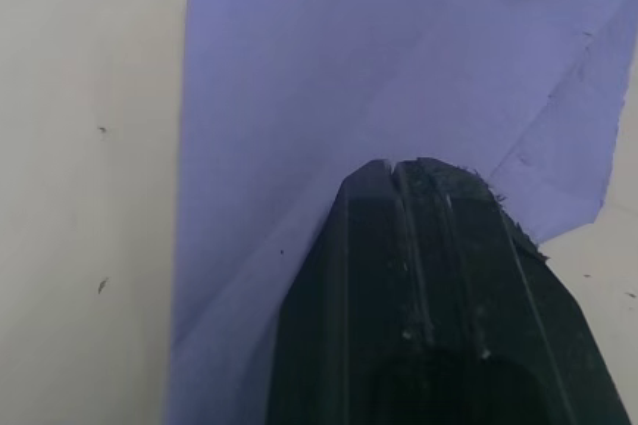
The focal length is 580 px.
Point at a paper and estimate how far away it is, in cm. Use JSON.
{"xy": [390, 8], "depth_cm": 11.0}
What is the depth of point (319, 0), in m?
0.106
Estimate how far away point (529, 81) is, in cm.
10.8
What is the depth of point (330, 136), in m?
0.097
